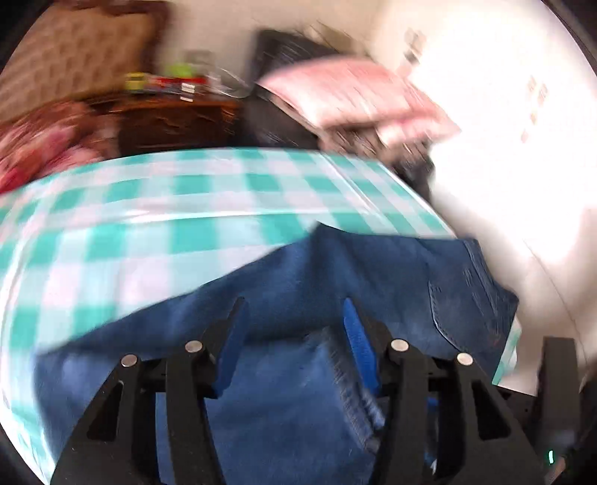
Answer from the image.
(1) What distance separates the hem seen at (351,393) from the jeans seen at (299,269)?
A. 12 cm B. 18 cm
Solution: A
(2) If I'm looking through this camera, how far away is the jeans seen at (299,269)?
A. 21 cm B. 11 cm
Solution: A
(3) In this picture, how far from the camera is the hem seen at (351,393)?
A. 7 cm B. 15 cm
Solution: B
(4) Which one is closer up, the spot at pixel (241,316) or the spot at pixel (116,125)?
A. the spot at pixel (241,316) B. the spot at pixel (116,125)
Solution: A
